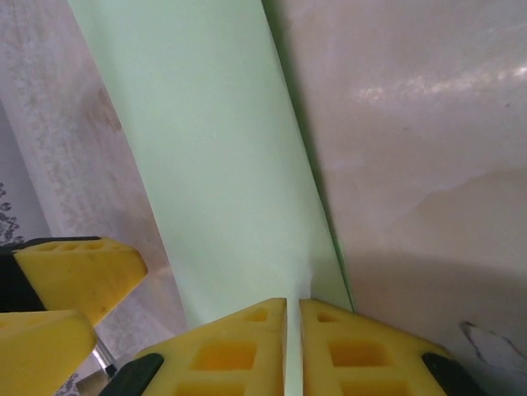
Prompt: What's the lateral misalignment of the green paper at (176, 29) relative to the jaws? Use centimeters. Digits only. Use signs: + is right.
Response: -3.2

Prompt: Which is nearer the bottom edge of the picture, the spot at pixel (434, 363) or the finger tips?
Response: the spot at pixel (434, 363)

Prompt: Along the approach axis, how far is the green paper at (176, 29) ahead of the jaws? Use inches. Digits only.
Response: 1.5

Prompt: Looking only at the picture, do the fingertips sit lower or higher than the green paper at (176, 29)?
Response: lower

